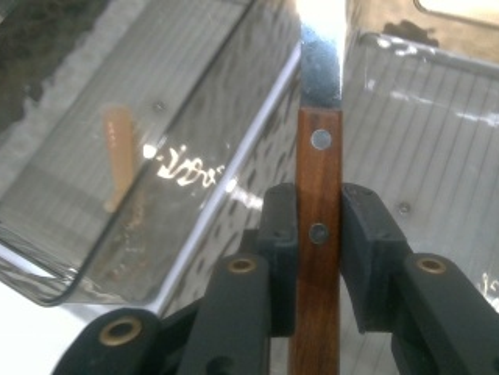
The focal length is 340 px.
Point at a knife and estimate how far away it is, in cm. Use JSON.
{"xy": [317, 180], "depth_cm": 8.5}
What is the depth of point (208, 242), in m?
0.145
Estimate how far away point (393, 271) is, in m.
0.070
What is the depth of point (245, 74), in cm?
21.1
